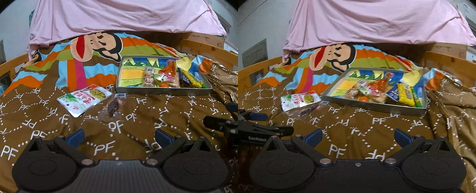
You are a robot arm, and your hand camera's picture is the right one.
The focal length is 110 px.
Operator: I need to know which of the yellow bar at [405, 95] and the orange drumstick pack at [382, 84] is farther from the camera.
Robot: The orange drumstick pack
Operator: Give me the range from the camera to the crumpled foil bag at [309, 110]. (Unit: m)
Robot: 0.336m
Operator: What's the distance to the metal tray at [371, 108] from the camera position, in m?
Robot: 0.330m
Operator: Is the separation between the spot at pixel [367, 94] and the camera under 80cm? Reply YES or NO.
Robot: YES
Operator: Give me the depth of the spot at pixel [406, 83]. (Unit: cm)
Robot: 43.0cm
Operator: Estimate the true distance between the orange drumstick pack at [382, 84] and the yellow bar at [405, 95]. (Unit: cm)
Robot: 9.0cm
